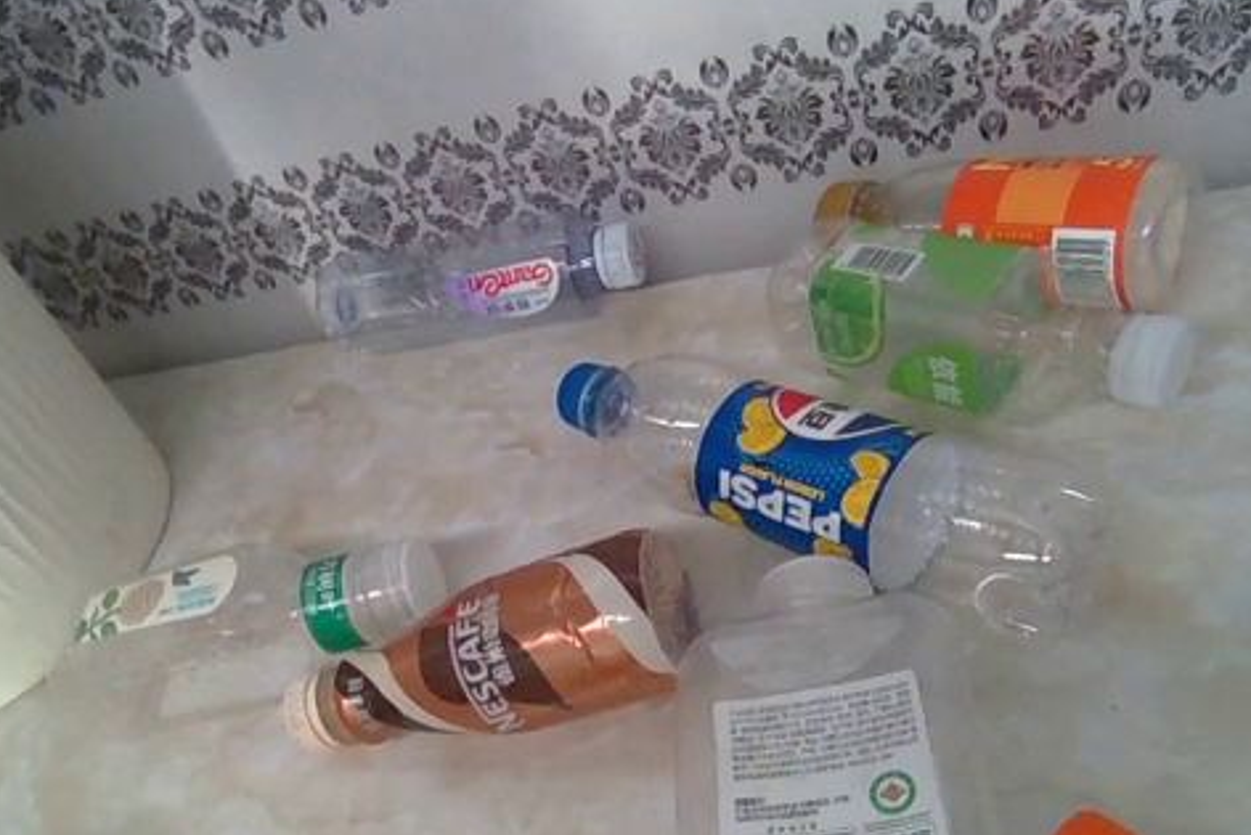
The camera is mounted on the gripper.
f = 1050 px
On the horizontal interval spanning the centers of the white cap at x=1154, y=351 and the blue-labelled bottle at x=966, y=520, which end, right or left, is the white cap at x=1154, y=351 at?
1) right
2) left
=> 1)
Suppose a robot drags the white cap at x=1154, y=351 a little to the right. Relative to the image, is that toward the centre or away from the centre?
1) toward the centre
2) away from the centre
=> 2)
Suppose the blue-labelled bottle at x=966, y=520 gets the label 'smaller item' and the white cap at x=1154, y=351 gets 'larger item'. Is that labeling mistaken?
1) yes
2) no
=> 1)
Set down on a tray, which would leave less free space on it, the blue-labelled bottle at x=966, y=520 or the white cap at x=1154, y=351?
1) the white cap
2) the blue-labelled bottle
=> 2)
